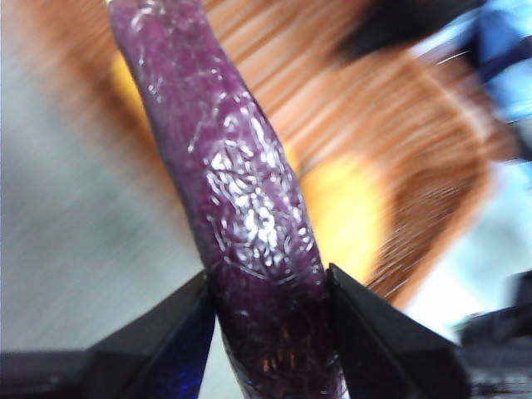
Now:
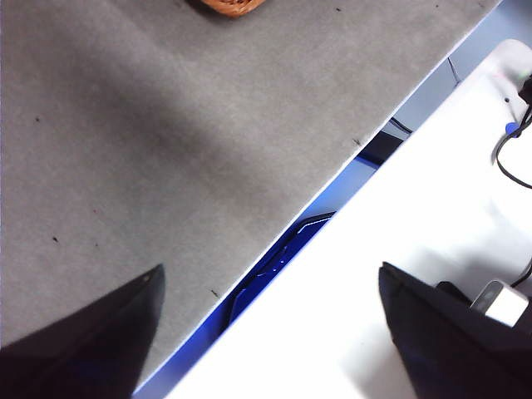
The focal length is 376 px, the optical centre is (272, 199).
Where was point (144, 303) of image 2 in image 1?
on the gripper
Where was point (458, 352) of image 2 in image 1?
on the gripper
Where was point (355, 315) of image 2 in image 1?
out of view
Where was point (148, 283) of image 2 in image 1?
on the gripper
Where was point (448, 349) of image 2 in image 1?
on the gripper
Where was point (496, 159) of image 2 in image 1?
out of view
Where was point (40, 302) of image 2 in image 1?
out of view
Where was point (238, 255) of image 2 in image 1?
out of view
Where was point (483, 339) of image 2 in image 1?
on the gripper
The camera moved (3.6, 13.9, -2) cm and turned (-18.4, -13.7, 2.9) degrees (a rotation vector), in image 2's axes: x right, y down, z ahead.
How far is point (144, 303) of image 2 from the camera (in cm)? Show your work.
Same point in image 1: it moves with the camera, so can't triangulate
Depth by eye ≈ 11.1 cm
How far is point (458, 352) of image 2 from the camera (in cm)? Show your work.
Same point in image 1: it moves with the camera, so can't triangulate
Depth by eye ≈ 8.6 cm
